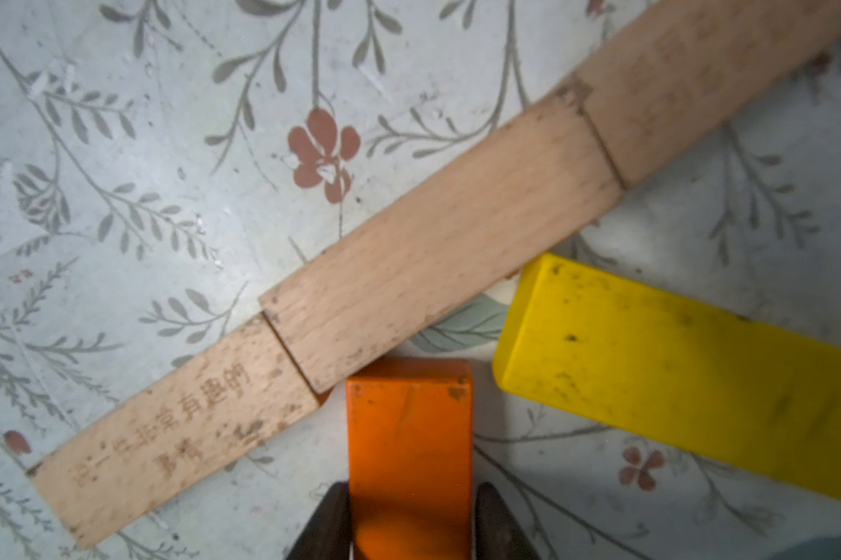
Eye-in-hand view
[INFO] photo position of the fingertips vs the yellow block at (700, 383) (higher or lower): lower
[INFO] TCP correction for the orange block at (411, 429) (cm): 0.2 to the left and 2.6 up
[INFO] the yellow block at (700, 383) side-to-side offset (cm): 6.0 to the right
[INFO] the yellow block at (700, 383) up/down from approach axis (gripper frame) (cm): 3.8 up
